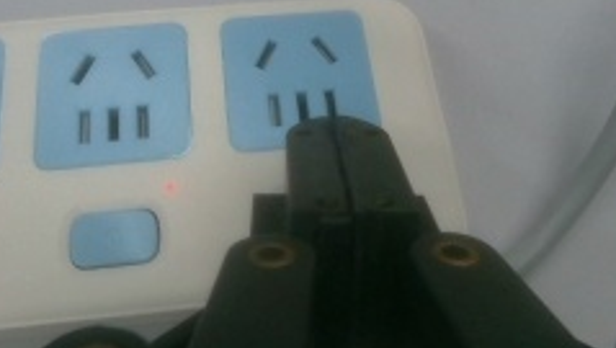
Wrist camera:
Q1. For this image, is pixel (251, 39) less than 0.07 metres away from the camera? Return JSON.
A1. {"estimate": false}

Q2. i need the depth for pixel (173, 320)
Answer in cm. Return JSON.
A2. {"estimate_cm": 12.0}

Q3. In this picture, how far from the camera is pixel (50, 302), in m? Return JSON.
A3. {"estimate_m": 0.111}

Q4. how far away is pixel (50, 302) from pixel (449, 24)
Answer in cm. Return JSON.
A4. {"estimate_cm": 13.4}

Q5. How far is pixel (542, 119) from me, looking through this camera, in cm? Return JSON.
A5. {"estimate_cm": 16.5}

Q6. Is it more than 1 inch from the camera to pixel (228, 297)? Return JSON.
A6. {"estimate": true}

